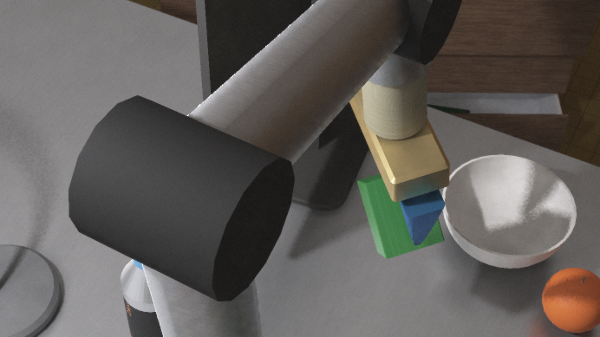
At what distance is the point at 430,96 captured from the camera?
2505 millimetres

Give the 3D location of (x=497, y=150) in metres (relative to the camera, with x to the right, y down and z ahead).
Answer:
(0.243, -0.022, 1.274)

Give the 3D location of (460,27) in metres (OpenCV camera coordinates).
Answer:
(0.322, -0.283, 2.076)

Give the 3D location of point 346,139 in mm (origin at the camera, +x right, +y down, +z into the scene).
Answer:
(57, -36, 1269)

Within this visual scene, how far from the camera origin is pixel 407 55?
2.444 ft

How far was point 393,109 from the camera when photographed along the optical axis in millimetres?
828

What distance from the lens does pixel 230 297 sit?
1.754ft

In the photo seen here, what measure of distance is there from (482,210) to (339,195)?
0.547 ft

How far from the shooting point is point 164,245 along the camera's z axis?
508 millimetres

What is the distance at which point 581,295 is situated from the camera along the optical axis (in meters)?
1.057

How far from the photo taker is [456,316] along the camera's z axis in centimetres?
111.0

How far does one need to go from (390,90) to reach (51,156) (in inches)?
22.92

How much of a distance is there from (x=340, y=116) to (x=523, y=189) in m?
0.246

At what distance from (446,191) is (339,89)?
1.792 ft

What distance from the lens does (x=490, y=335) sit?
43.11 inches

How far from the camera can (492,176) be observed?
47.21 inches
